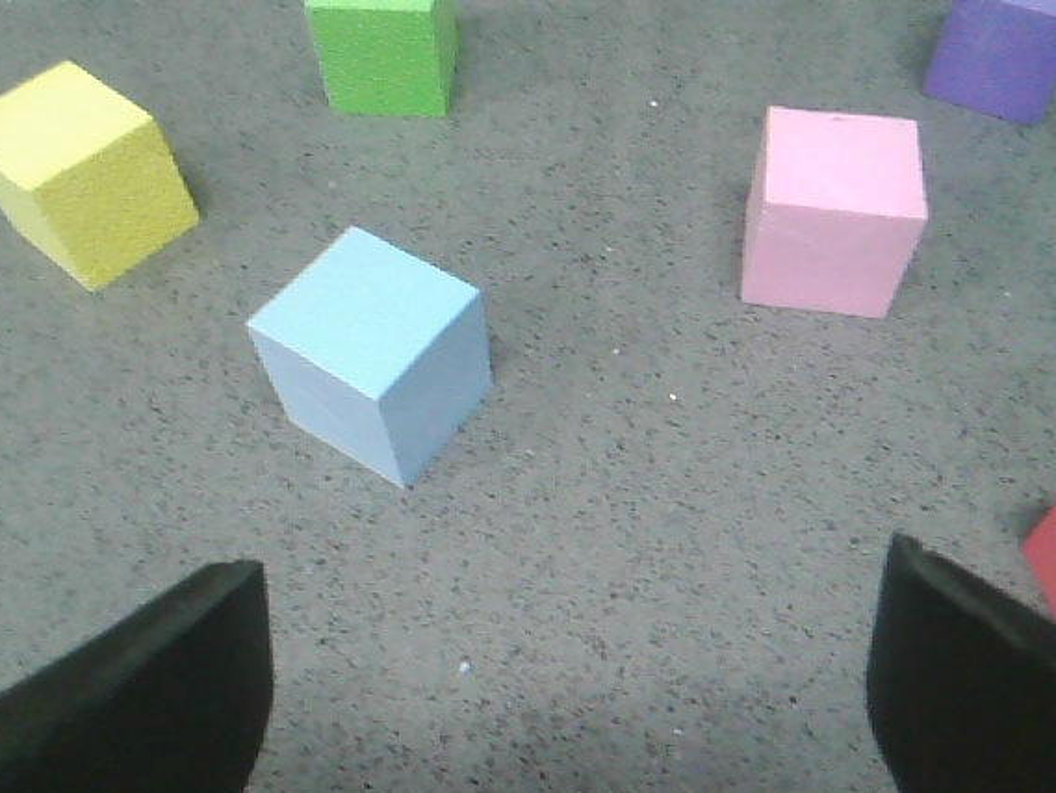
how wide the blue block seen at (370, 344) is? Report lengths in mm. 83
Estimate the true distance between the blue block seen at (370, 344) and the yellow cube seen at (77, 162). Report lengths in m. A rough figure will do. 0.16
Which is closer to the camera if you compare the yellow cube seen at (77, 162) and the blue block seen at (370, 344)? blue block
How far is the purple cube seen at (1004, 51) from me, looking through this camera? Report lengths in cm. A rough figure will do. 45
